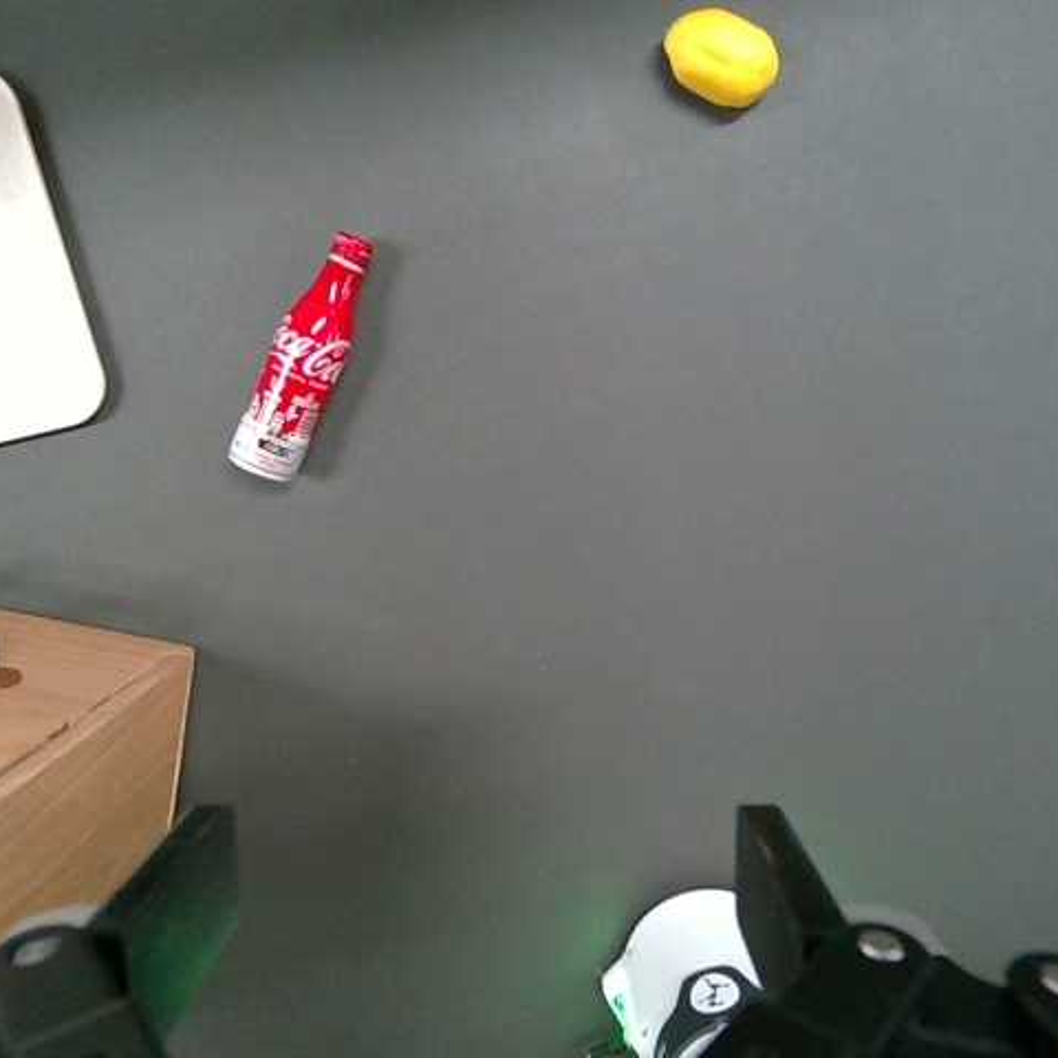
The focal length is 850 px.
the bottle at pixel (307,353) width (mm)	52
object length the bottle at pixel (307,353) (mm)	191
